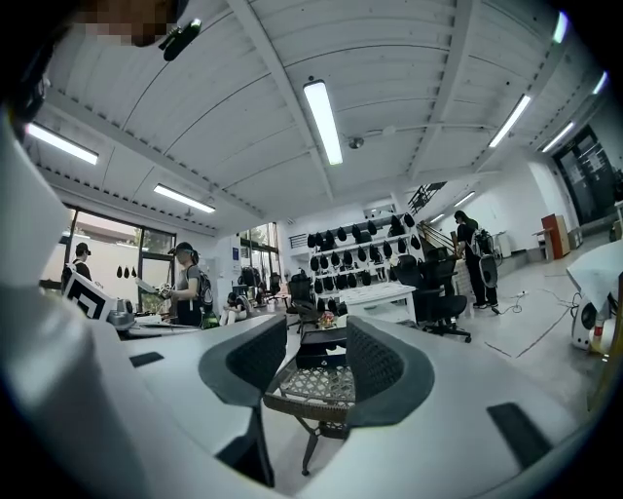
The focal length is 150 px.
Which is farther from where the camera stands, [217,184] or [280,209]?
[280,209]

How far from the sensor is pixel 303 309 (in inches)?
82.29

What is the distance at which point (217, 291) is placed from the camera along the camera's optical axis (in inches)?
145.97

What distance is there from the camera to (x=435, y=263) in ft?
4.95

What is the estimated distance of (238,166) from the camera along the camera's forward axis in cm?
206.6

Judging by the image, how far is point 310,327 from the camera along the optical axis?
268.2 centimetres

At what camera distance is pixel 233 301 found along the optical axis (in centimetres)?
319.1

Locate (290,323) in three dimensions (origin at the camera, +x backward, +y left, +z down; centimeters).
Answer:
(-302.7, 46.4, 171.3)

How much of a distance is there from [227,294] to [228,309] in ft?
3.38

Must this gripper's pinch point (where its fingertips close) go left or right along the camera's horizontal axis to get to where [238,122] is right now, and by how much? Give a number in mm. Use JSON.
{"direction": "left", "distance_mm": 863}

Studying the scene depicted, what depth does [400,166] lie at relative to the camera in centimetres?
254.9

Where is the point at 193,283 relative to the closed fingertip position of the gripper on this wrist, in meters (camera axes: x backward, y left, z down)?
(-1.104, 1.160, 0.320)

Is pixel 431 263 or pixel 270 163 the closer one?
pixel 431 263

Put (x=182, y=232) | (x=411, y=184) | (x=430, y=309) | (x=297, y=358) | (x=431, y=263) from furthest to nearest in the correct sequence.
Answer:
(x=182, y=232) > (x=411, y=184) > (x=431, y=263) > (x=430, y=309) > (x=297, y=358)

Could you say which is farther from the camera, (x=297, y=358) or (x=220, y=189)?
(x=220, y=189)

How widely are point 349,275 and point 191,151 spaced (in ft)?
10.02

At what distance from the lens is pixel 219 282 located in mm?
3832

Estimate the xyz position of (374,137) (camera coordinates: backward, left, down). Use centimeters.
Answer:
(-185.8, -94.7, -162.4)

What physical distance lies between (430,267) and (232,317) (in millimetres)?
3873

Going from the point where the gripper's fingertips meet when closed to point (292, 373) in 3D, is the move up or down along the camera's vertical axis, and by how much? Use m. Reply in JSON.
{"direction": "down", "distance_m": 0.481}

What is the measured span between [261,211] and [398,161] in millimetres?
3381

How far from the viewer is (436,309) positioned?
1153 millimetres

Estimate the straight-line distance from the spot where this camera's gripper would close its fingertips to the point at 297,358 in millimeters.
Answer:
605

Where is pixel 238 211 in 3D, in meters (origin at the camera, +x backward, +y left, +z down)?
(-3.477, 1.835, -0.865)

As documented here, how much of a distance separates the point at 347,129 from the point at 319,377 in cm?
248.3

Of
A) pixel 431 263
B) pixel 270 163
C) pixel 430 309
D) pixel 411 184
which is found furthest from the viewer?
pixel 411 184

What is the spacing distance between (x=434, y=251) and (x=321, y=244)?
5.902 ft
